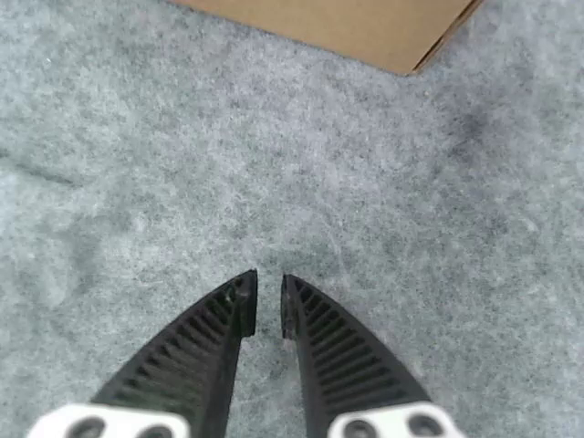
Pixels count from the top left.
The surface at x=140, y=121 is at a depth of 7.0 inches.
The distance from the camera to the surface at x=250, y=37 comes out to 6.8 inches.
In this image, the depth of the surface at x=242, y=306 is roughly 4.7 inches.
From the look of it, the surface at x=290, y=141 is 7.0 inches from the camera.
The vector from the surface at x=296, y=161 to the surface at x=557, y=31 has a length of 4.9 inches.
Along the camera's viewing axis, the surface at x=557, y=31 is 7.0 inches out.
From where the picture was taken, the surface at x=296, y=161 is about 7.1 inches away.
